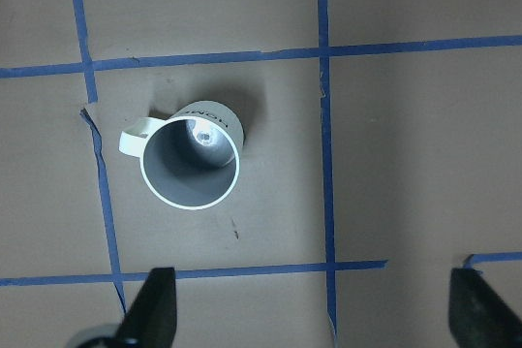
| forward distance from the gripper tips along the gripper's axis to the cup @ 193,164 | 30.8 cm. |
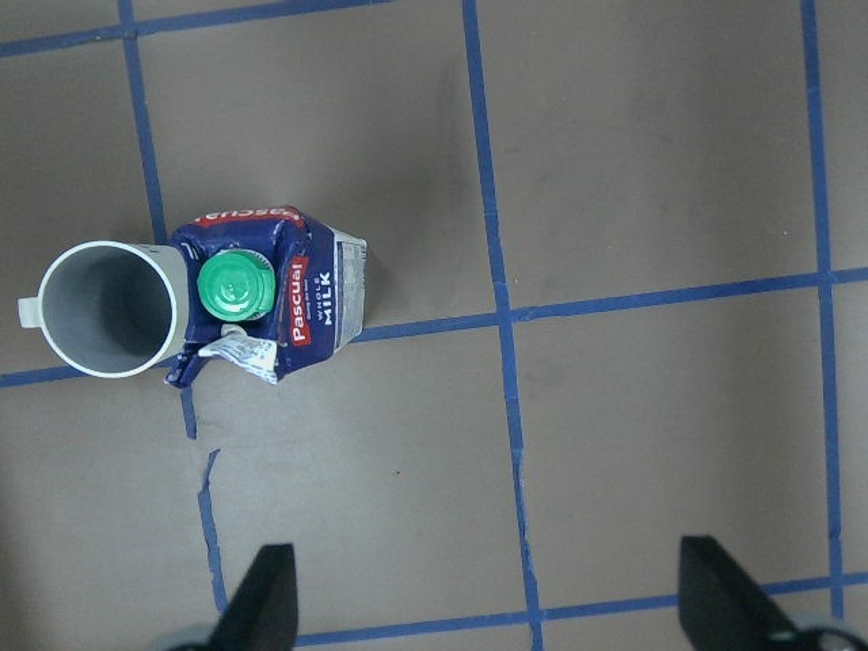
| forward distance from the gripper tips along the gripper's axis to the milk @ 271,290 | 18.0 cm. |
